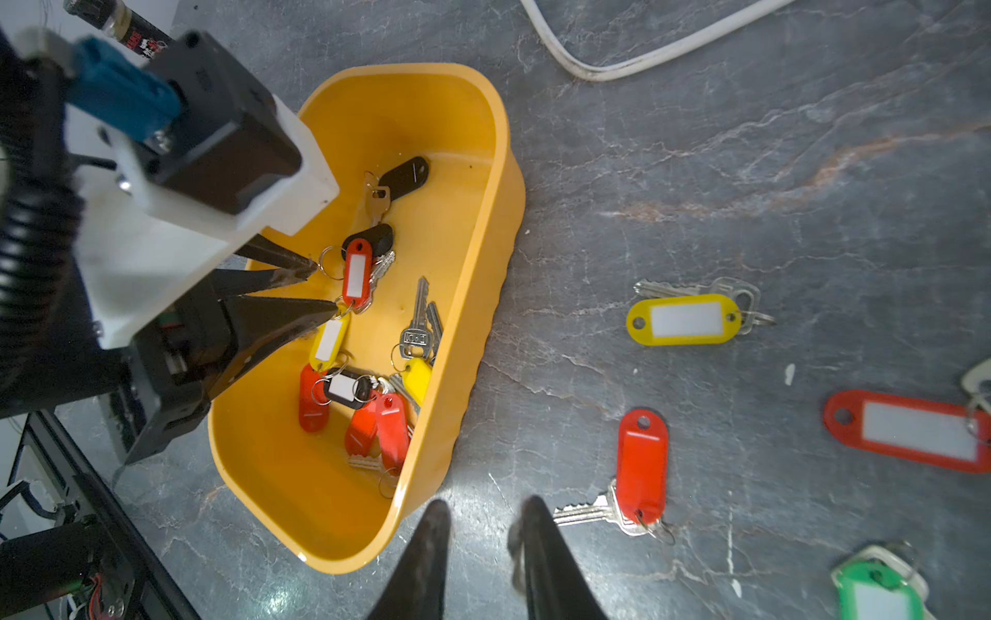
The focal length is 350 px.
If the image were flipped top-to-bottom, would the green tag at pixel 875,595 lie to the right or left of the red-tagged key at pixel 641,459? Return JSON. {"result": "right"}
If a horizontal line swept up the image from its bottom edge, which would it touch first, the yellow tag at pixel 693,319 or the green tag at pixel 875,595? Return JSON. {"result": "the green tag"}
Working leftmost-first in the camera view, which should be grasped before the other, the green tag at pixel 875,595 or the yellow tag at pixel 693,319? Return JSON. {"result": "the yellow tag"}
